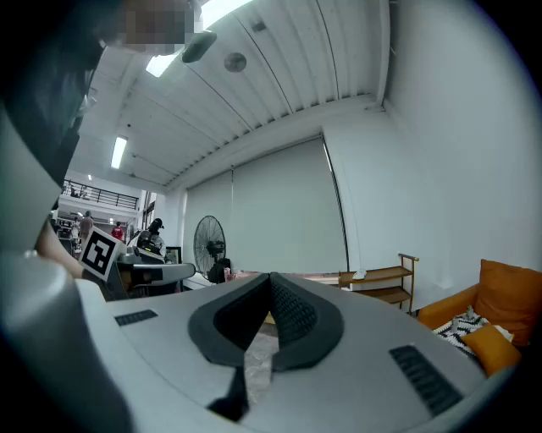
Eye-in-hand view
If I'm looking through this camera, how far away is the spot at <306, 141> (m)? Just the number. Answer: 1.791
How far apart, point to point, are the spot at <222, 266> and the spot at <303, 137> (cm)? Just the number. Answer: 249.0
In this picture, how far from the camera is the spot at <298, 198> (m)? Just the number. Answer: 1.745
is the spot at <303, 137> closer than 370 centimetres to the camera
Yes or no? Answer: Yes
